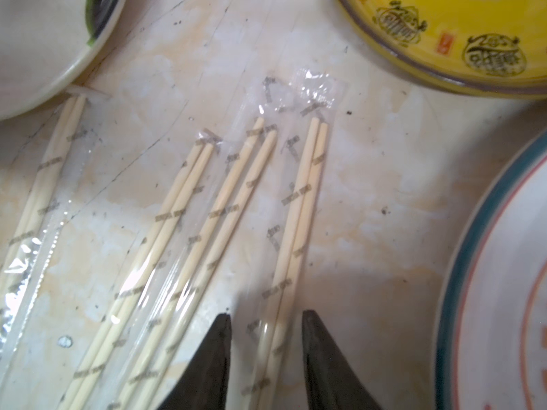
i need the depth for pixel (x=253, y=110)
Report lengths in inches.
4.5 in.
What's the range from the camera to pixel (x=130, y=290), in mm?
108 mm.
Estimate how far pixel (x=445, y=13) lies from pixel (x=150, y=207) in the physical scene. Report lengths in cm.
16.4 cm.
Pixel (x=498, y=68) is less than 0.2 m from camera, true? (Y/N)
Y.
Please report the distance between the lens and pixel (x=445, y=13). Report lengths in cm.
10.8 cm.
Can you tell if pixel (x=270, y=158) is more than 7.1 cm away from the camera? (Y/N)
Y.
